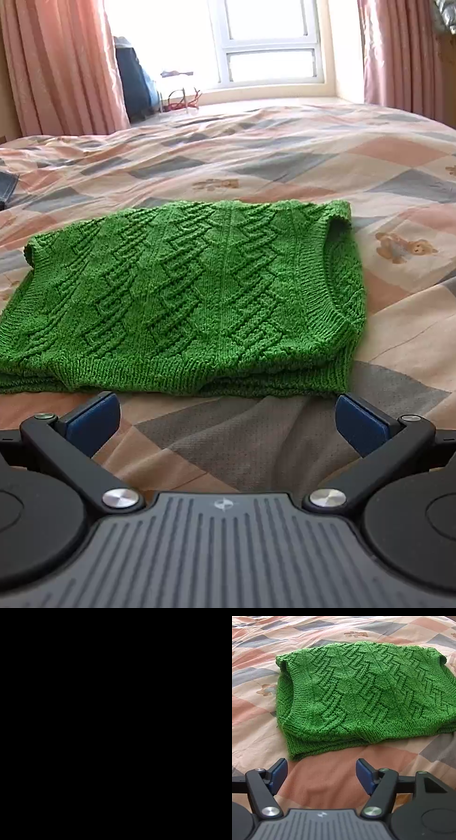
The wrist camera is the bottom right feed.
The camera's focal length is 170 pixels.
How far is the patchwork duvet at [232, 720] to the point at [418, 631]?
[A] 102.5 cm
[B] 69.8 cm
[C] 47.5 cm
B
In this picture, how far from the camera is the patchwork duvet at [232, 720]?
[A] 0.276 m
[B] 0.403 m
A
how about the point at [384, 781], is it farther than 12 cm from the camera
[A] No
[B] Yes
A
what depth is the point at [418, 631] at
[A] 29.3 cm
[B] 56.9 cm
B
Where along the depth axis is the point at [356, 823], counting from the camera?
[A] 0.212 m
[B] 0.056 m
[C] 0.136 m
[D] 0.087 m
B
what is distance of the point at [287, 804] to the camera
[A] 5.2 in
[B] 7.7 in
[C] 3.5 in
B
